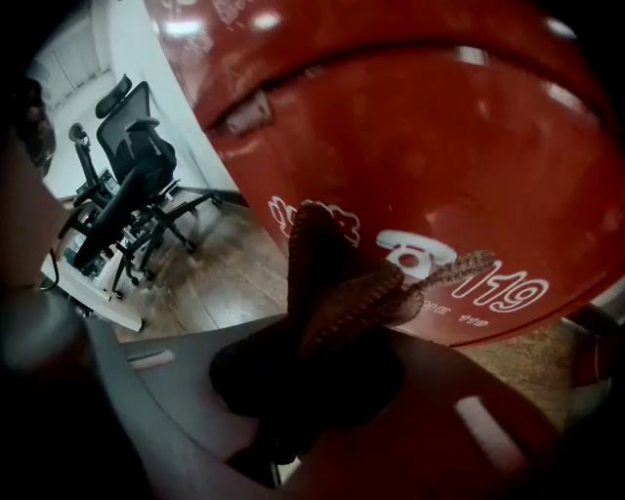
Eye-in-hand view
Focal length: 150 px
how far between the spot at pixel (198, 239) and the spot at pixel (227, 261)
Use cm. -> 29.1 cm
The spot at pixel (230, 193) closer than the spot at pixel (254, 231)? True or false? -> false
Is the spot at pixel (227, 261) nearer to the point the photo was taken from than the spot at pixel (201, 246)? True or false? -> true
Determine whether the spot at pixel (229, 225) is located at a distance greater than 110 cm from the camera. True or false? -> false
